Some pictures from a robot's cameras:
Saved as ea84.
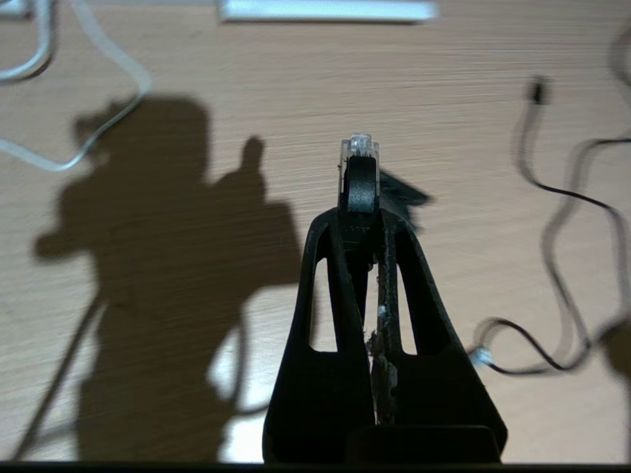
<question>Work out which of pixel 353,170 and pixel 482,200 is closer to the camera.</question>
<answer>pixel 353,170</answer>
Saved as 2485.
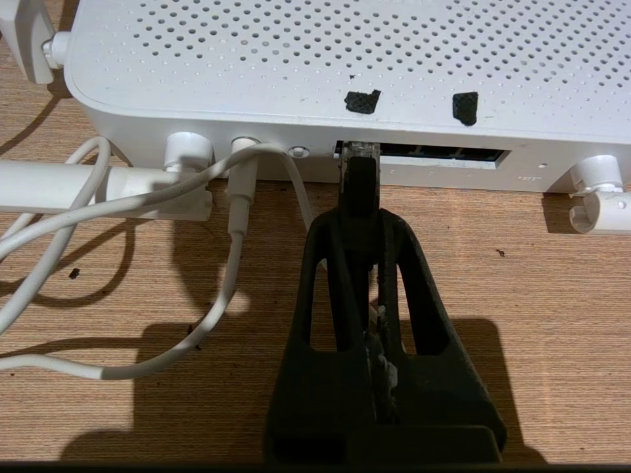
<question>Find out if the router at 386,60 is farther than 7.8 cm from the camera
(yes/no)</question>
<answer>yes</answer>
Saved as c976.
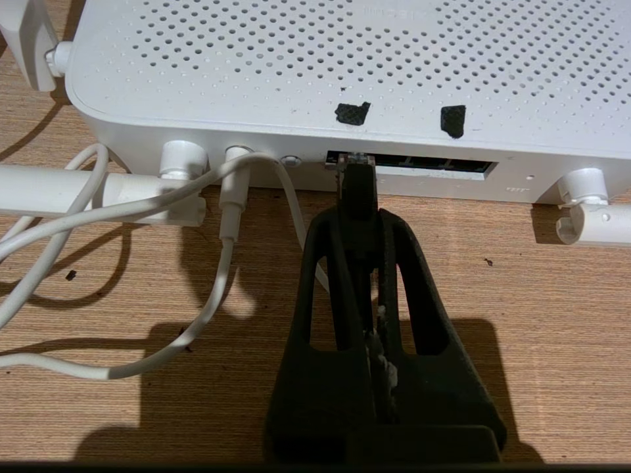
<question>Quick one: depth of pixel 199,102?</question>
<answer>about 12.8 cm</answer>
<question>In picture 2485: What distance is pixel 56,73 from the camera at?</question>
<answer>about 16.6 cm</answer>
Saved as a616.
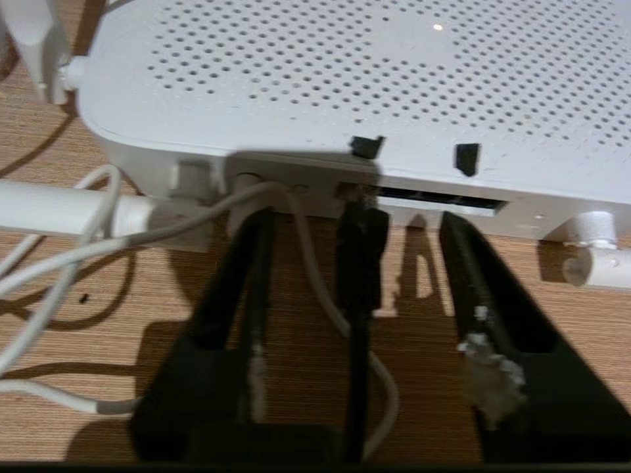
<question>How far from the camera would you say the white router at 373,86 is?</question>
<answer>about 13.6 cm</answer>
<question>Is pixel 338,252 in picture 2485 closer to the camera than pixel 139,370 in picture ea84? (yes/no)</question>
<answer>yes</answer>
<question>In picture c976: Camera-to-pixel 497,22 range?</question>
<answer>about 14.6 cm</answer>
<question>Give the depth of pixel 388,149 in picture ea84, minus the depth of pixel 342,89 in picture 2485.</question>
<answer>22.5 cm</answer>
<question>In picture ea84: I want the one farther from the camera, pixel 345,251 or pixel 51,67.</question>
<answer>pixel 51,67</answer>
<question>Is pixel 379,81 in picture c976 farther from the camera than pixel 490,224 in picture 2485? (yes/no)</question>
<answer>no</answer>
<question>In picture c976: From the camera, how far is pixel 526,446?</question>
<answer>about 13.2 cm</answer>
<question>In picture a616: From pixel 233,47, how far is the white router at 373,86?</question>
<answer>about 4.7 cm</answer>
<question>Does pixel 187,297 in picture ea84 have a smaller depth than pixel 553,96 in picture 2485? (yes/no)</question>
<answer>no</answer>
